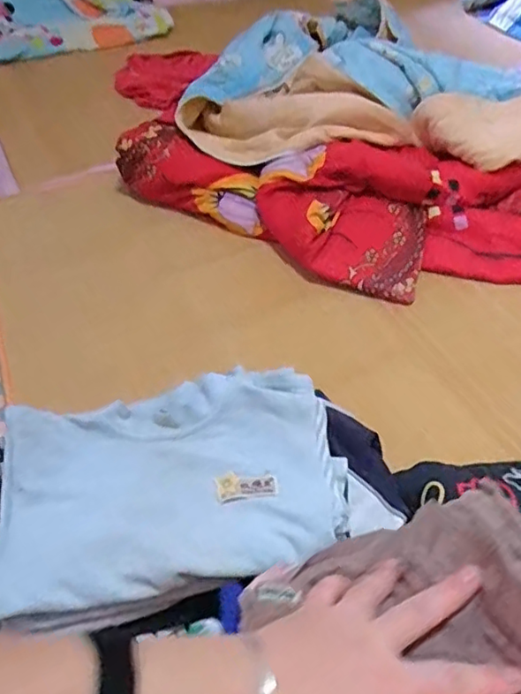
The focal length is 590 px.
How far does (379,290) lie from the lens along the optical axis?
87.8 cm

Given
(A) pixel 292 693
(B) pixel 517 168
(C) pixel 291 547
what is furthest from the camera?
(B) pixel 517 168

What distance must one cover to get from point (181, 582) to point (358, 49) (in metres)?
0.893

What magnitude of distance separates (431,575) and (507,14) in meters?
1.633

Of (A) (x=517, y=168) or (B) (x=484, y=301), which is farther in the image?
(A) (x=517, y=168)

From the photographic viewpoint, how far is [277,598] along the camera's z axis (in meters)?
0.404

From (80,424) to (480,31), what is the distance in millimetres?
1525

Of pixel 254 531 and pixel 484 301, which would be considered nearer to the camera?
pixel 254 531

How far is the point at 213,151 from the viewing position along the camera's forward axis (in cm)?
101.9

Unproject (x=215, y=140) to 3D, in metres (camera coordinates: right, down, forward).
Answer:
(-0.080, -0.361, 1.022)

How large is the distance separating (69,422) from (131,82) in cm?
97.7

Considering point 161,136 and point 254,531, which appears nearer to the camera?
point 254,531

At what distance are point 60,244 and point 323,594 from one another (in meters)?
0.857

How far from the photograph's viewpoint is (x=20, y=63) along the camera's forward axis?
150.6 centimetres

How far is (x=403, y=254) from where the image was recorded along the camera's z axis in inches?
35.70

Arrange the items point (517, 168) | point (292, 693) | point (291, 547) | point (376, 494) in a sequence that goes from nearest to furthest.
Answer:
point (292, 693) < point (291, 547) < point (376, 494) < point (517, 168)

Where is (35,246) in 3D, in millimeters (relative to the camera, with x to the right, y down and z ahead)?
(-402, -180, 1047)

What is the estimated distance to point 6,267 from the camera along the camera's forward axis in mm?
1015

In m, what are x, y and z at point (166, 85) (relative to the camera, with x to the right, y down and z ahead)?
(-0.214, -0.596, 1.320)

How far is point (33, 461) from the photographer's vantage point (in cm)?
54.2

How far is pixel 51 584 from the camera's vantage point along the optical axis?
18.49 inches

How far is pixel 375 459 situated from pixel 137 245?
2.174ft

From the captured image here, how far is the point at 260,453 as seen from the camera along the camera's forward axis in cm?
55.7
